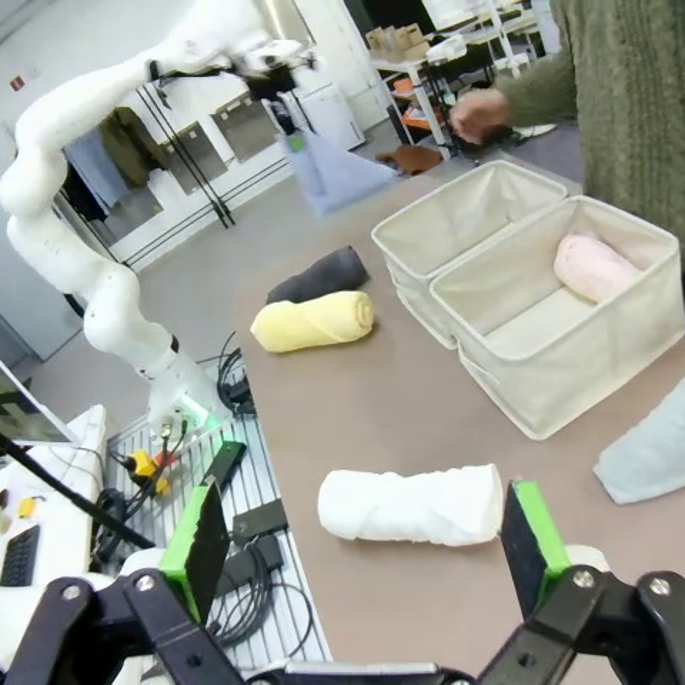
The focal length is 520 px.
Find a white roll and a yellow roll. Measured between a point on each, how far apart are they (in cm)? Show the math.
White roll: pixel (453, 507), depth: about 51.6 cm
Yellow roll: pixel (338, 317), depth: about 87.0 cm
Difference in the image plane: about 25.7 cm
Depth difference = 87.0 - 51.6 = 35.4 cm
Distance = sqrt(difference in the image plane^2 + depth difference^2) = sqrt(25.7^2 + 35.4^2) = 43.7 cm
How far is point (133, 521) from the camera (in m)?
1.050
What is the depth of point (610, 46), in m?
0.499
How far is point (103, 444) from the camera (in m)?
1.263
